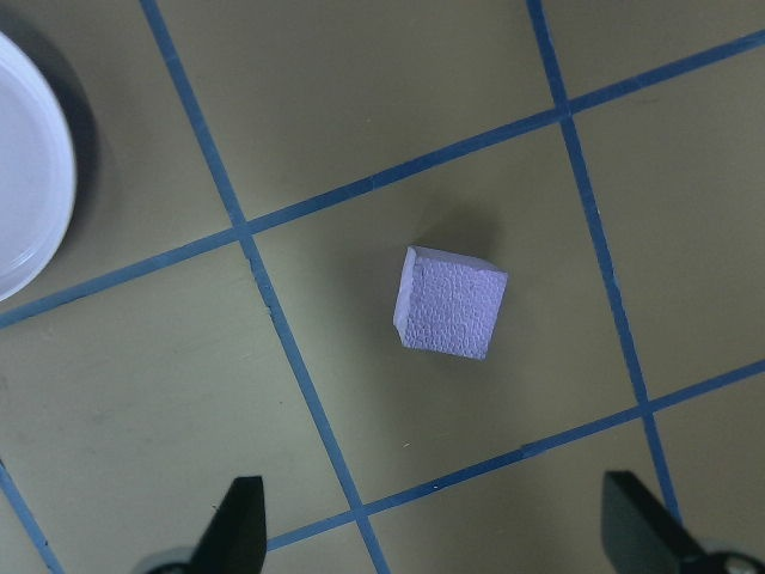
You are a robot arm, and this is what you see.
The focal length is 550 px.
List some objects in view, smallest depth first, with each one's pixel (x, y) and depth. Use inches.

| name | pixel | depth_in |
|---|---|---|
| purple foam cube | [450, 303] | 13.6 |
| white plate | [37, 159] | 14.5 |

